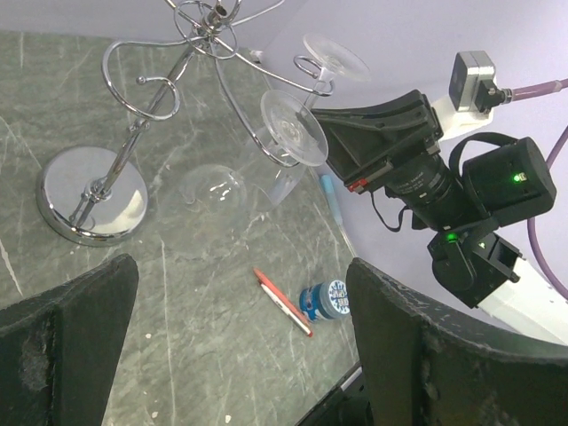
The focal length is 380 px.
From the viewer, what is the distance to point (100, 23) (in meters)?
0.60

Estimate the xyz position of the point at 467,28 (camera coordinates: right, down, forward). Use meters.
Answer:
(0.302, -0.305, 0.654)

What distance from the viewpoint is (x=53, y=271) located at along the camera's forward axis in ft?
1.46

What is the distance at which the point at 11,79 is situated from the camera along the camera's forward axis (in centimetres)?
49.7

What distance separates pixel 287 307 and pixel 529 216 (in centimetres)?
39.0

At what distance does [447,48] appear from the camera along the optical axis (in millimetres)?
680

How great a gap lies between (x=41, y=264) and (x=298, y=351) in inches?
16.24

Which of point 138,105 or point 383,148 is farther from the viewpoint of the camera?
point 138,105

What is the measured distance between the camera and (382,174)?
37.4 cm

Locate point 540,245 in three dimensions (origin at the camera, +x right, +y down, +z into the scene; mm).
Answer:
(425, 54, 662)

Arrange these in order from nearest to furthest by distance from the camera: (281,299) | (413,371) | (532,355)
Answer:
1. (532,355)
2. (413,371)
3. (281,299)

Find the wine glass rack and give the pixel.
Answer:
[93, 198]

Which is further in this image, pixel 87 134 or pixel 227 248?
pixel 227 248

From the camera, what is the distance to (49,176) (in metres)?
0.46

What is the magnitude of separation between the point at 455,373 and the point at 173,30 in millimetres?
776

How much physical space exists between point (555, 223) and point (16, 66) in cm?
85.0

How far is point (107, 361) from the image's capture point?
4.53 inches

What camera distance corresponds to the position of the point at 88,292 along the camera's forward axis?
0.10 meters
